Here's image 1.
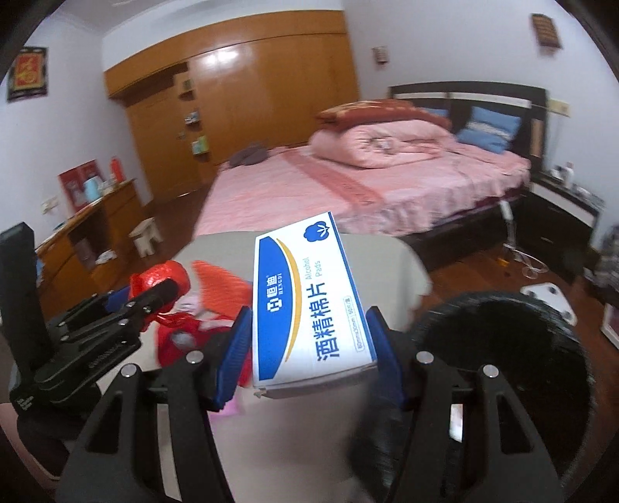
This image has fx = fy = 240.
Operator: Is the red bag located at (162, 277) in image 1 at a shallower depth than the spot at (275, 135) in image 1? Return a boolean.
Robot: True
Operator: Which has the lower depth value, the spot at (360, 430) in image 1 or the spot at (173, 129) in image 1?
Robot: The spot at (360, 430) in image 1
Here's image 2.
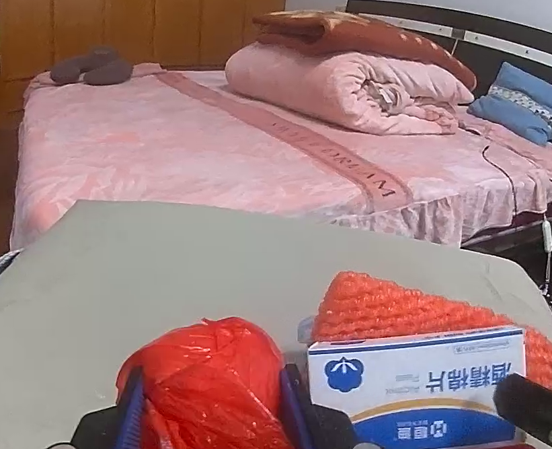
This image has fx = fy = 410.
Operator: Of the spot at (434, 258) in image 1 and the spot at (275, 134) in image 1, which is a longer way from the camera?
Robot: The spot at (275, 134) in image 1
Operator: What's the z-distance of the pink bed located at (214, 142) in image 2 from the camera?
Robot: 0.89 metres
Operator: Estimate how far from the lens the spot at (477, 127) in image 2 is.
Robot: 1.54 metres
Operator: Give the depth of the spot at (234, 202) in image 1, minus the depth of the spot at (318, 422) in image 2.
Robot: 0.93 metres
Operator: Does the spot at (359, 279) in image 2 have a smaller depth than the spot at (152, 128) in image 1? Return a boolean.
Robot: True
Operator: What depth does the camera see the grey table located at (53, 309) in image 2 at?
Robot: 0.29 metres
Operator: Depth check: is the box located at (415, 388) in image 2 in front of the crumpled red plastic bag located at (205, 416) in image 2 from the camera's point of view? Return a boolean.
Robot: False
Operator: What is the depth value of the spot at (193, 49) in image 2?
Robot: 3.07 metres
